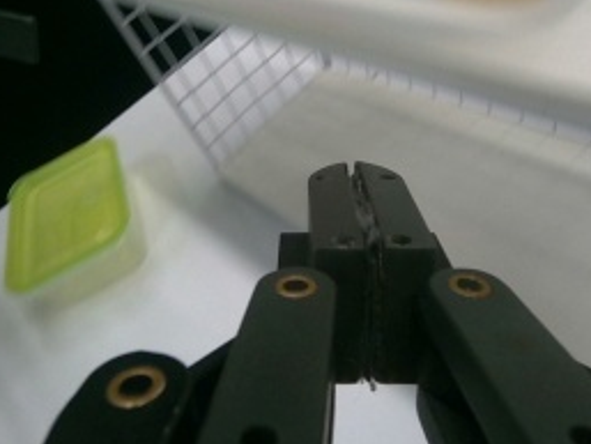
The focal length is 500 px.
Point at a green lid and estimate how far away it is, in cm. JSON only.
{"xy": [67, 198], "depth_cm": 44.2}
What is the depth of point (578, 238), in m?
0.295
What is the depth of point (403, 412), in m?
0.279
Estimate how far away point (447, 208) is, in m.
0.340
